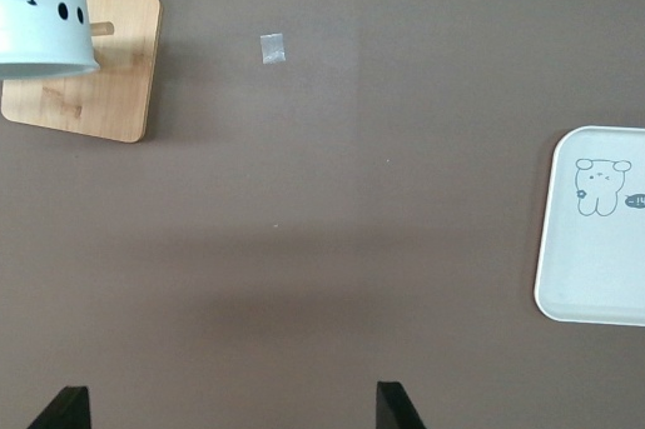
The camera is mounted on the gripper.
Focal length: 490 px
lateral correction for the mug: Left
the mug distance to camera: 250 millimetres
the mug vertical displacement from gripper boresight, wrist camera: 161 millimetres up
